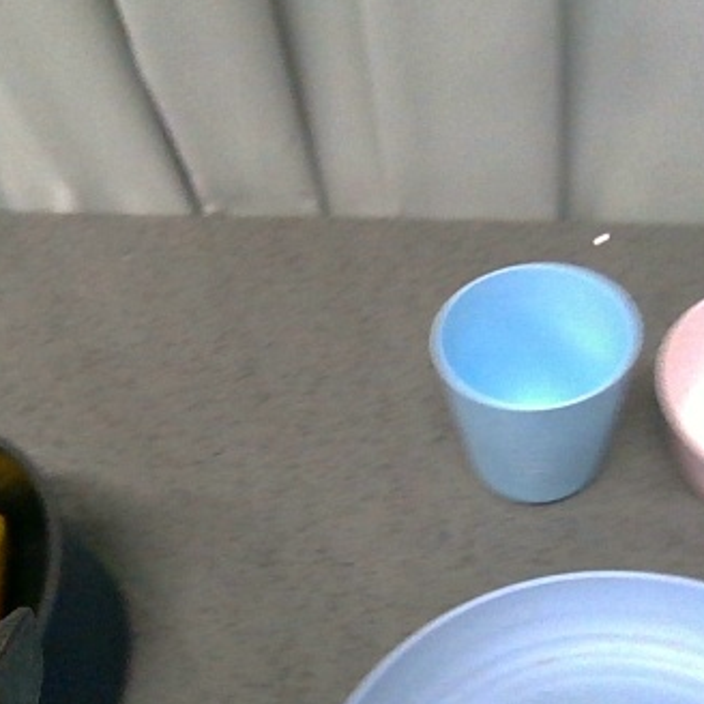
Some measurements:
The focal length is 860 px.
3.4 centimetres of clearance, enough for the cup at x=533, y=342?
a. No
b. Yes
a
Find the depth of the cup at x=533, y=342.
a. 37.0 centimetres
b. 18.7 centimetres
a
